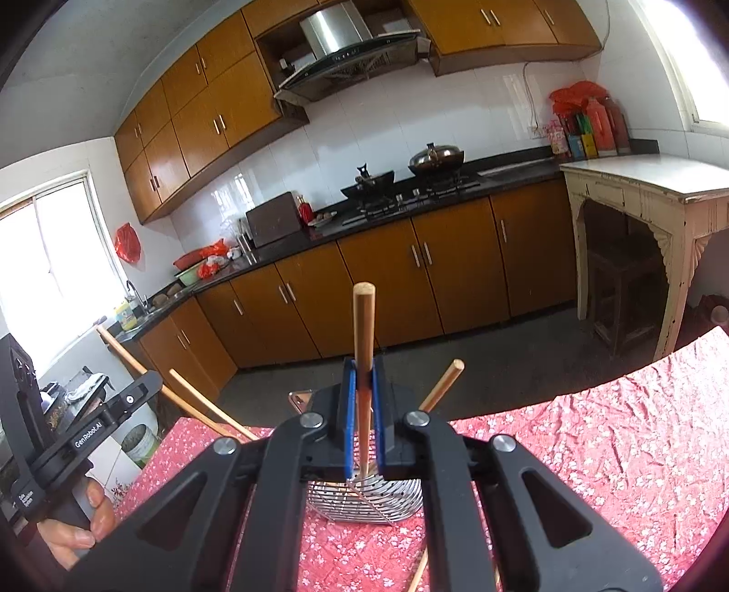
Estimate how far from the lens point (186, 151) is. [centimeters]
The depth is 140.5 centimeters.
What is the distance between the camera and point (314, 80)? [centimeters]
It's 112.4 centimeters away.
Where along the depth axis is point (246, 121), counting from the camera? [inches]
It's about 49.9 inches away.
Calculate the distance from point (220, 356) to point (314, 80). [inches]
Somewhere around 72.5 inches.
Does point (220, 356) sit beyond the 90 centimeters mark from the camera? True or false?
true
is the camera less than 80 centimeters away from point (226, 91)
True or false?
false
